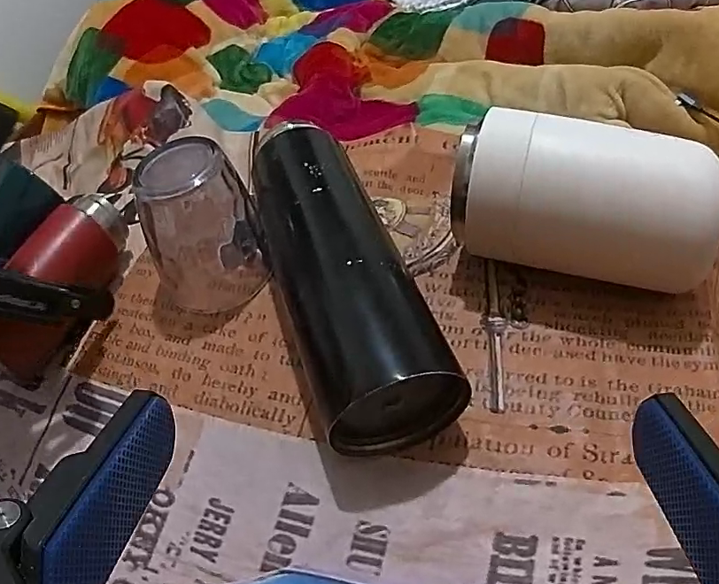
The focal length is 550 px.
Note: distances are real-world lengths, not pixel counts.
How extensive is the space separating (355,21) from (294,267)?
61.9 centimetres

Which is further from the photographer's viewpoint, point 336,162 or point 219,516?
point 336,162

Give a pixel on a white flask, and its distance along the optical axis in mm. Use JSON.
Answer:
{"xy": [593, 211], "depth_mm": 236}

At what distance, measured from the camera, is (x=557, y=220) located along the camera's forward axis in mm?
245

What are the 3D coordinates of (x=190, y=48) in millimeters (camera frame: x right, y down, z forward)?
(-246, -341, 700)

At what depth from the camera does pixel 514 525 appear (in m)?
0.209

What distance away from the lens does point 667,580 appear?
0.177m

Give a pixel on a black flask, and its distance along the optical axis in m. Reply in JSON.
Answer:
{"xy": [354, 290], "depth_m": 0.229}

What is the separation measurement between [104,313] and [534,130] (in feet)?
0.850

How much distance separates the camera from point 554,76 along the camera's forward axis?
55.7 centimetres

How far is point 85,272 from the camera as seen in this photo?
0.997ft

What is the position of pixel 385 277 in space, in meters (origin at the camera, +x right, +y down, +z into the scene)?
(0.011, -0.006, 0.234)

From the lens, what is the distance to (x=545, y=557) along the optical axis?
0.197m

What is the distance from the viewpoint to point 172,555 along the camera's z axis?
21.9 centimetres

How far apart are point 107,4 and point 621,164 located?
2.782ft

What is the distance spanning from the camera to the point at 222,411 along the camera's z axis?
0.268m

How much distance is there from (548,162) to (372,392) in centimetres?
13.5

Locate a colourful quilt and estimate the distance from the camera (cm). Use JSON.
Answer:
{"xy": [416, 42], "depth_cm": 69.5}

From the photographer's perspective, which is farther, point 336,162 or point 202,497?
point 336,162

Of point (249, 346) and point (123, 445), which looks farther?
point (249, 346)
